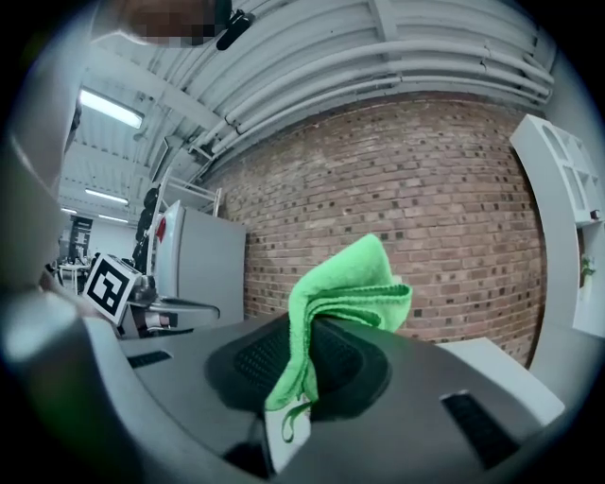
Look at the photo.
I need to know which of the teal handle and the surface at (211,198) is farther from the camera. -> I don't see any teal handle in this image.
For this image, determine the depth of the surface at (354,182). In centimeters, please. -> Seen from the camera, the surface at (354,182) lies at a depth of 83 cm.
I need to know which is nearer the camera, the surface at (234,160) or the cloth. -> Of the cloth and the surface at (234,160), the one nearer the lens is the cloth.
